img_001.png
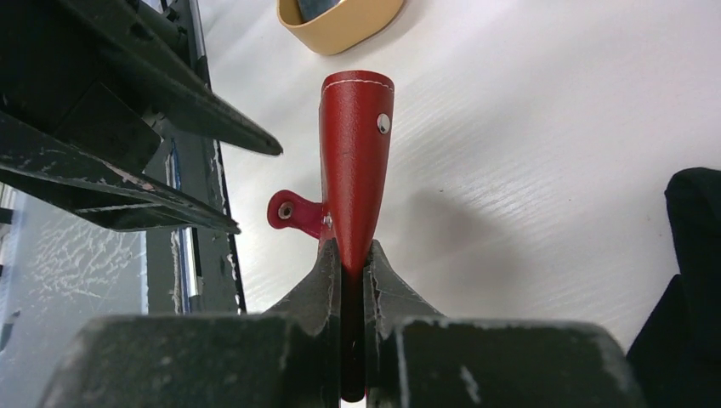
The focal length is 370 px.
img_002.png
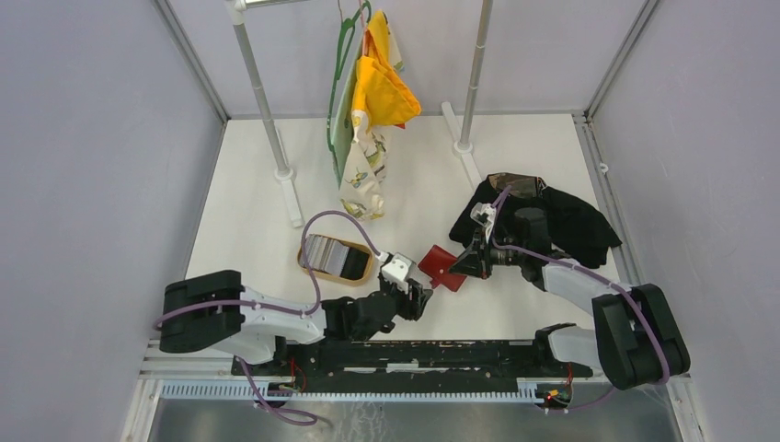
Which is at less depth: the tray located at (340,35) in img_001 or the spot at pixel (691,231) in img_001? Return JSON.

{"value": "spot at pixel (691,231) in img_001"}

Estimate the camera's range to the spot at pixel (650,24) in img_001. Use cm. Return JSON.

{"value_cm": 18.5}

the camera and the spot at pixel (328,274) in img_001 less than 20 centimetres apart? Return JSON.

{"value": true}

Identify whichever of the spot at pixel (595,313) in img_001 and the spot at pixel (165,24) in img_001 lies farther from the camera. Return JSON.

{"value": "spot at pixel (165,24) in img_001"}

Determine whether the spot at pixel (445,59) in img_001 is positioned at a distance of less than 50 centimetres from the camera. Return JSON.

{"value": true}

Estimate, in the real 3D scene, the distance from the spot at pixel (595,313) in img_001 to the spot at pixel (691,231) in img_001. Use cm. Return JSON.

{"value_cm": 5.0}

